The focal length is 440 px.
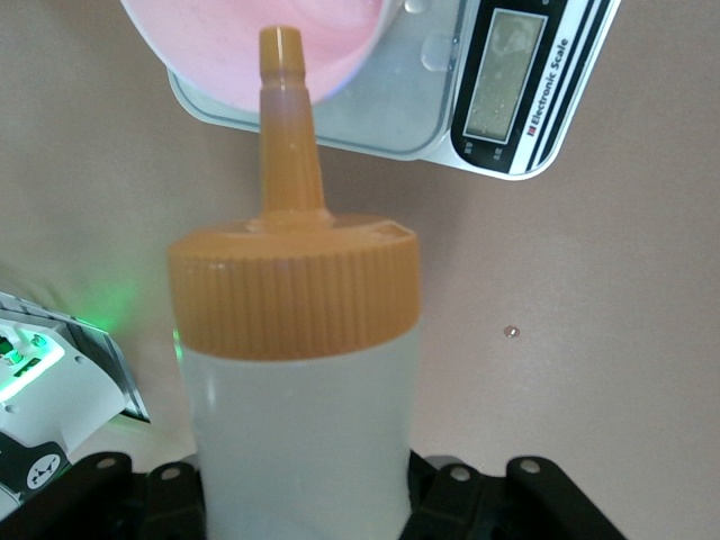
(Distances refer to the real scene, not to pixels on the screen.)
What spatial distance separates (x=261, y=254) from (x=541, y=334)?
273mm

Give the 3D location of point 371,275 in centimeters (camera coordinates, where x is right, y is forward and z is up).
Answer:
(0.5, 24.8, -0.2)

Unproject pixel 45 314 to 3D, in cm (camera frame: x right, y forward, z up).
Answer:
(-38.0, 51.6, -5.1)

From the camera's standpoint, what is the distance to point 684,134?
20.1 centimetres

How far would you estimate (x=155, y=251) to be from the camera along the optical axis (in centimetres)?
37.8

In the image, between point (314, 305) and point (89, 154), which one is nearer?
point (314, 305)

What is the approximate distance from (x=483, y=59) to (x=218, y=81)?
12.0 cm

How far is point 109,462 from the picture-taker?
0.334ft

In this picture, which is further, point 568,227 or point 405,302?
point 405,302

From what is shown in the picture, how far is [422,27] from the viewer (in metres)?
0.176

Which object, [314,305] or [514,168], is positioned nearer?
[314,305]

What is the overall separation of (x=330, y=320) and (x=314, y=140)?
0.102 meters

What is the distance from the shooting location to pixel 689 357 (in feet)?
0.895

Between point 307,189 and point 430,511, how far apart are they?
0.112 m

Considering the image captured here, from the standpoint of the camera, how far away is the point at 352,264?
77mm

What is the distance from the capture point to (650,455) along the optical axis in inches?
13.25

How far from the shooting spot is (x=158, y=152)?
30.9cm

